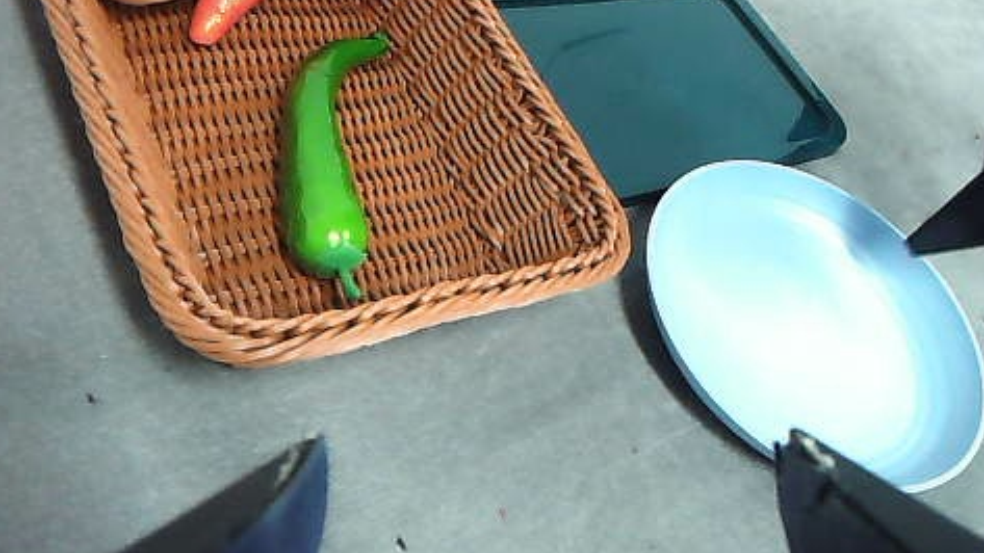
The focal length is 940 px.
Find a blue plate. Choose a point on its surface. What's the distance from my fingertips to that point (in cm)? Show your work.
Where the fingertips would meet: pixel (556, 464), depth ≈ 13.3 cm
Blue plate: pixel (812, 319), depth ≈ 51.2 cm
Forward = object depth - fingertip depth = 51.2 - 13.3 = 37.9 cm
Right of the fingertips ≈ 13.9 cm
Down from the fingertips ≈ -0.2 cm
Straight-line distance = √(forward² + right² + down²) = √(37.9² + 13.9² + (-0.2)²) = 40.4 cm
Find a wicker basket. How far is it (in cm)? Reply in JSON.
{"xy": [107, 84], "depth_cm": 34.6}
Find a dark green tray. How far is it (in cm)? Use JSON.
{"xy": [658, 63], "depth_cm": 59.4}
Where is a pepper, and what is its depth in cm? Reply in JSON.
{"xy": [319, 163], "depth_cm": 38.9}
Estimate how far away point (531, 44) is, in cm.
55.6
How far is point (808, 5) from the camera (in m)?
0.712
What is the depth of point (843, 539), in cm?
10.7
